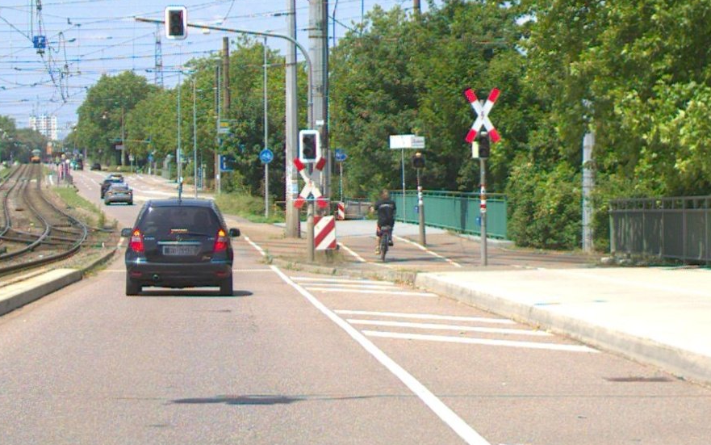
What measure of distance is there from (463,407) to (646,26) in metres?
28.8

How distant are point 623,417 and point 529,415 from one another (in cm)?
61

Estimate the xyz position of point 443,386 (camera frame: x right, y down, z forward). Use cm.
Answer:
(66, 123, 2083)

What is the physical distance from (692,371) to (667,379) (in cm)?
115

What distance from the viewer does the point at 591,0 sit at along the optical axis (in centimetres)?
4933

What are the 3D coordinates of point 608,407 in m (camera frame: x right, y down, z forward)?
(1.71, 1.24, 18.73)

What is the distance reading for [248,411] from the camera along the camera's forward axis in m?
18.2

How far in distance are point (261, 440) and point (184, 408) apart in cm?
249

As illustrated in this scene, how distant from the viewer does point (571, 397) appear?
19656mm

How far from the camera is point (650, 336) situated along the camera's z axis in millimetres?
25569

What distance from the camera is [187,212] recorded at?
44.3 meters

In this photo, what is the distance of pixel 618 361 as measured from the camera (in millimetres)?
24111

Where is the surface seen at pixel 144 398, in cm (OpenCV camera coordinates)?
(-146, 122, 1921)

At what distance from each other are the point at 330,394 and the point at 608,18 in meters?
29.5

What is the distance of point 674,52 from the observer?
46819 millimetres

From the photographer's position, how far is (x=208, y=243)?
145ft

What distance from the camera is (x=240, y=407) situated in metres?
18.5

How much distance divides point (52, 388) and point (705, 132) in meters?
25.3
